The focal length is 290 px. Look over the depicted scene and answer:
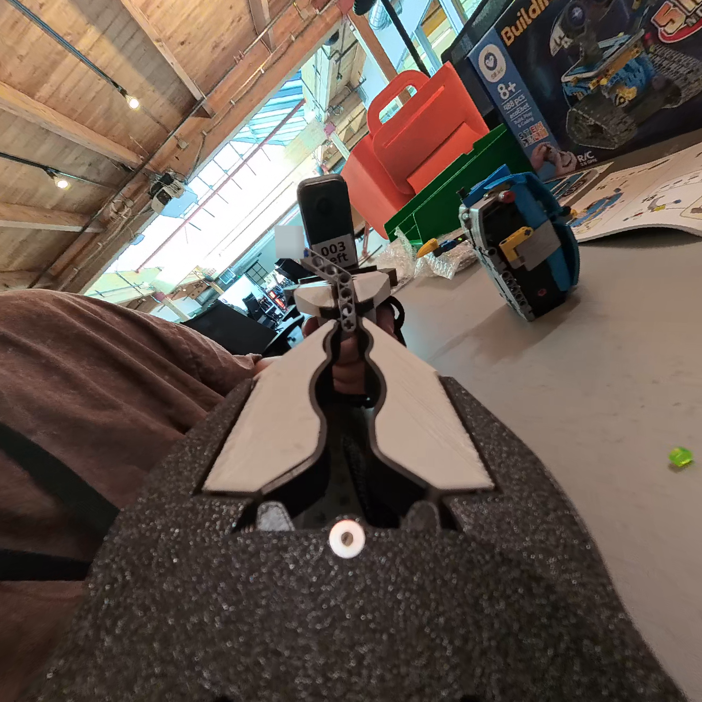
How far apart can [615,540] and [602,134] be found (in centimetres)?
48.5

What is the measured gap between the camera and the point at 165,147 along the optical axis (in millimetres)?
4121

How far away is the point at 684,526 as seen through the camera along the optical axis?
4.62 inches

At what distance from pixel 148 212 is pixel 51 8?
2287 millimetres

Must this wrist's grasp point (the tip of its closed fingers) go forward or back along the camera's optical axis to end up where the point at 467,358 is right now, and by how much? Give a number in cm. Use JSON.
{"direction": "forward", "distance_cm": 13.8}

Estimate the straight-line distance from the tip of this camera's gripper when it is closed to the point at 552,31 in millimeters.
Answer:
455

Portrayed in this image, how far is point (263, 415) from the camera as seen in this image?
0.082m

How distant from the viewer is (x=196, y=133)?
4185 mm

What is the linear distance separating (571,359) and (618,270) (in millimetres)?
101

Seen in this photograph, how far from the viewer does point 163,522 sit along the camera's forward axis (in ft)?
0.190

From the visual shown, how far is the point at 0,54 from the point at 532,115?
4.067 m

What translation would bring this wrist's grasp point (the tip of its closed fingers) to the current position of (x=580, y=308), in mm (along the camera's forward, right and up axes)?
(87, 187, 19)

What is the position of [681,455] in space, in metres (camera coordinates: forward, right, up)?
(0.129, 0.145, -0.046)

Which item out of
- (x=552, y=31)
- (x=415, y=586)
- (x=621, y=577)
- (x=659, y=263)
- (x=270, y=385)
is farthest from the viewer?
(x=552, y=31)

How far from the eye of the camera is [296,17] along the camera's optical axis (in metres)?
3.975

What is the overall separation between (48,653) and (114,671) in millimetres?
195

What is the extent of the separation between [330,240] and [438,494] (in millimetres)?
256

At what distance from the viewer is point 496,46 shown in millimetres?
392

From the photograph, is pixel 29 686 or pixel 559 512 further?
pixel 29 686

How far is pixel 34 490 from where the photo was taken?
0.614ft

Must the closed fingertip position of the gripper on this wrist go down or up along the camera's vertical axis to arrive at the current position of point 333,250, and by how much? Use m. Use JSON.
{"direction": "up", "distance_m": 0.082}

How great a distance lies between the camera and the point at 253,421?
0.261ft

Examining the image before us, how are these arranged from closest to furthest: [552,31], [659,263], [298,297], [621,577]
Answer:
[621,577] < [298,297] < [659,263] < [552,31]

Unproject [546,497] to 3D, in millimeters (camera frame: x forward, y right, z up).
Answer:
(62, 41, -31)

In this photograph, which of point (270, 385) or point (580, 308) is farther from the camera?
point (580, 308)

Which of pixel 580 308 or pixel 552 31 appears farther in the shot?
pixel 552 31

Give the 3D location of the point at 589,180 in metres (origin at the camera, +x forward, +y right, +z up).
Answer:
(0.390, 0.316, 0.226)
